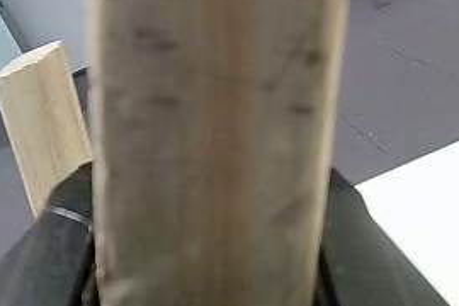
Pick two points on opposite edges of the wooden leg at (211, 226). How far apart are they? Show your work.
True span ≈ 2.5 cm
Edges: (97, 226), (320, 226)
Span in pixels = 320 - 97 = 223 px
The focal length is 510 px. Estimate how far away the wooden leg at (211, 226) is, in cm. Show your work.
Depth = focal length × true span / span in pixels = 510 × 2.5 / 223 = 5.7 cm
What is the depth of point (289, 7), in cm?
5.4
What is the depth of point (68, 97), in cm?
15.5
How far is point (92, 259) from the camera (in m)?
0.063
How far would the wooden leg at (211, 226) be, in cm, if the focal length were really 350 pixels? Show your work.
Depth = focal length × true span / span in pixels = 350 × 2.5 / 223 = 3.9 cm
